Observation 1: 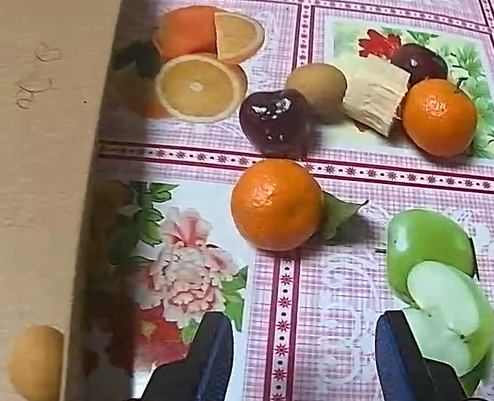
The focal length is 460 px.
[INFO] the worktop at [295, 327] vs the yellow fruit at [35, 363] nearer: The yellow fruit
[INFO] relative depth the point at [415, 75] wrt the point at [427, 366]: 114 millimeters
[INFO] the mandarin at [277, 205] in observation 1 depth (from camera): 161 millimeters
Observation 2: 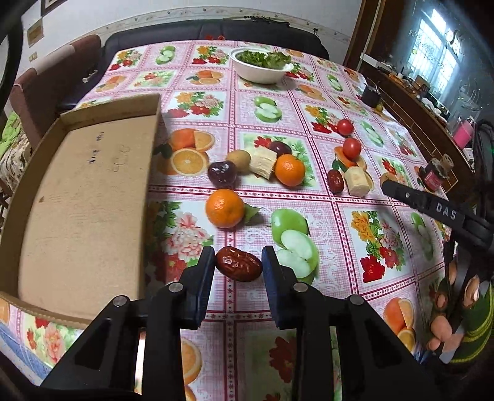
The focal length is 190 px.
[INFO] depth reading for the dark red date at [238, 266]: 111 millimeters
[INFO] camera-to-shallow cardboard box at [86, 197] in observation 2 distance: 166 millimeters
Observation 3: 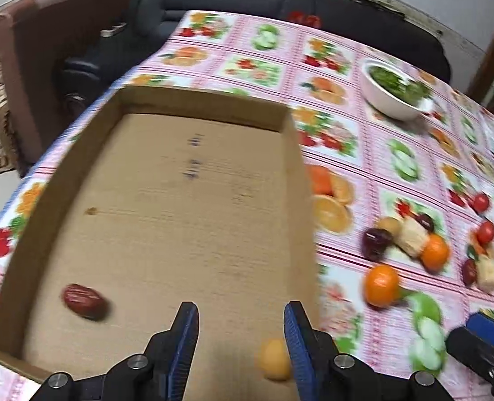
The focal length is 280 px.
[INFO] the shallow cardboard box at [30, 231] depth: 159 millimeters
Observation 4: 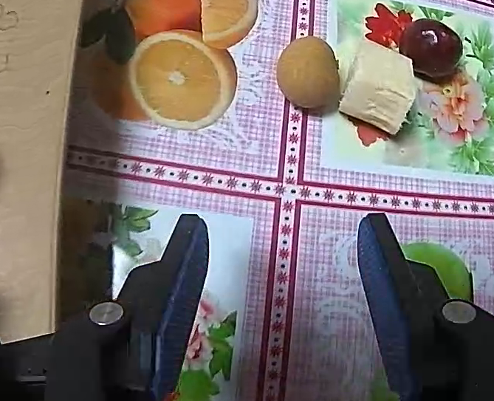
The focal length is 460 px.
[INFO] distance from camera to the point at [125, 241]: 168 millimeters
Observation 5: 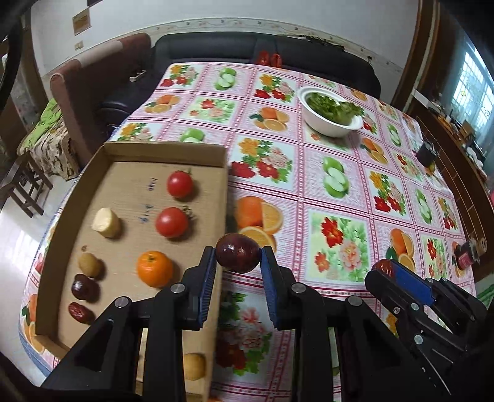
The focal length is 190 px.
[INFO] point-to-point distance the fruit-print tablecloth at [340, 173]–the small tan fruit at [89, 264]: 376 millimeters
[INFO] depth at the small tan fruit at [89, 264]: 152 millimeters
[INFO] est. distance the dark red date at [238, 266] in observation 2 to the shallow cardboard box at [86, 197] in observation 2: 185 millimeters
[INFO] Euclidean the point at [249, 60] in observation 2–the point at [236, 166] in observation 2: 297 millimeters
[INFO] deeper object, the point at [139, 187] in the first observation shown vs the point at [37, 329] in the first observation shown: The point at [139, 187] in the first observation shown
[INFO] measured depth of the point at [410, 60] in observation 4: 171 millimeters
